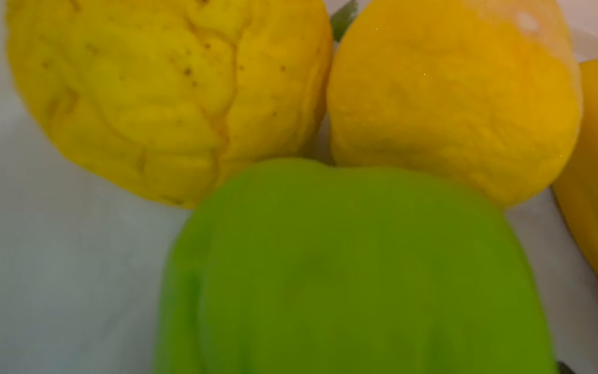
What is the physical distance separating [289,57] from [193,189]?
3.3 centimetres

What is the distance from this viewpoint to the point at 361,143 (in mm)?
83

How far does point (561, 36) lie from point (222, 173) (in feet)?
0.261

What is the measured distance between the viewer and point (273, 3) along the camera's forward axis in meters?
0.082

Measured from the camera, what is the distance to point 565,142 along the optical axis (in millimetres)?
74

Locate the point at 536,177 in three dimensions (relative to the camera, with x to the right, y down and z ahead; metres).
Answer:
(0.051, -0.002, 0.075)

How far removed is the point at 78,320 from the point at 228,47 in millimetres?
83

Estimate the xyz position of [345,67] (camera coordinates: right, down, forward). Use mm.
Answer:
(11, -24, 82)

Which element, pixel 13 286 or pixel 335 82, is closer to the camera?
pixel 335 82

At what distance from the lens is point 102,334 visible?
118mm

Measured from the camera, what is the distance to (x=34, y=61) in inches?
3.18

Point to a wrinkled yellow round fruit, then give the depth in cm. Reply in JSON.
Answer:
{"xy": [166, 39], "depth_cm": 7.6}

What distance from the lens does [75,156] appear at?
91 millimetres

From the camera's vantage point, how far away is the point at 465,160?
0.075m

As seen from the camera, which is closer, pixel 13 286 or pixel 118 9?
pixel 118 9

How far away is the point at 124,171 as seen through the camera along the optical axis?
88 millimetres

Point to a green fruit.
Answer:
(352, 324)
